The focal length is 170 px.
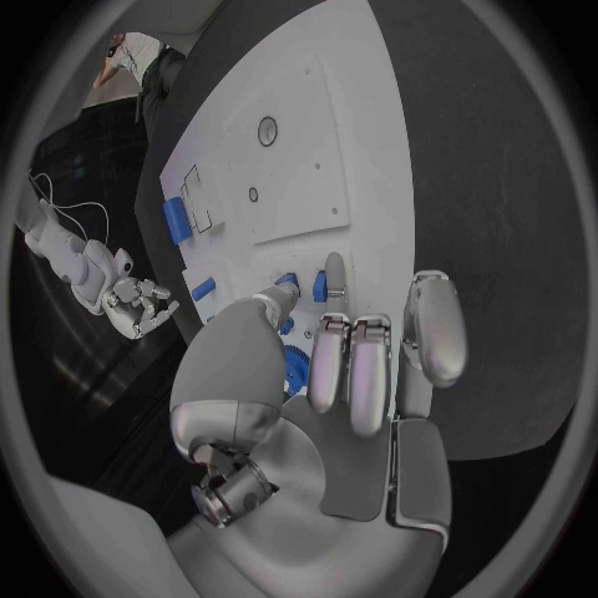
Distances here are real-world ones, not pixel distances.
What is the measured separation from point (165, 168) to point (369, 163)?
1.065ft

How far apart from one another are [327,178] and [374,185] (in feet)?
0.11

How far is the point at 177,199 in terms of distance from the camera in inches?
7.71

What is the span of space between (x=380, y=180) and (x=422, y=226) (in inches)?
1.60

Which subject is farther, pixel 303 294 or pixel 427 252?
pixel 303 294

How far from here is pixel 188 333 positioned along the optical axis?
1.526ft

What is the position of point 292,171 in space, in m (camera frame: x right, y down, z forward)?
(-0.005, -0.080, 0.115)

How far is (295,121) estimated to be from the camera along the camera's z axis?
97 millimetres

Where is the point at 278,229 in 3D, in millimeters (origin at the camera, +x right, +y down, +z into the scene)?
(-19, -50, 143)

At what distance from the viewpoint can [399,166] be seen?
85 mm

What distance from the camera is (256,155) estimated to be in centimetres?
12.3

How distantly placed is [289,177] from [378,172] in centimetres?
6.7

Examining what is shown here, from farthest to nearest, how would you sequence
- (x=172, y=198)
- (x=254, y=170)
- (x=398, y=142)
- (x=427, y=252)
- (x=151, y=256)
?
(x=151, y=256), (x=172, y=198), (x=254, y=170), (x=427, y=252), (x=398, y=142)

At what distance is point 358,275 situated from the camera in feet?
0.44

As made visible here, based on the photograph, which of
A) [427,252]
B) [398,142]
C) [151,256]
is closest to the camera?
[398,142]

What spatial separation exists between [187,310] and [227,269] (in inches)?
10.58

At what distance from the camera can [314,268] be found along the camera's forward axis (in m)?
0.14

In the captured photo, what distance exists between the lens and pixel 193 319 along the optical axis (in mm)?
382

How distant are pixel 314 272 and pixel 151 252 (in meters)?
0.56

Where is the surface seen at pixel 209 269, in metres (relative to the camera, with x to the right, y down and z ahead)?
(-0.132, -0.035, 0.225)

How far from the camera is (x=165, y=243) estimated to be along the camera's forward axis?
31.5cm

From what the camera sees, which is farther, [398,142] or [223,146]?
[223,146]

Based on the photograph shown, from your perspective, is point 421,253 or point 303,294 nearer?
point 421,253
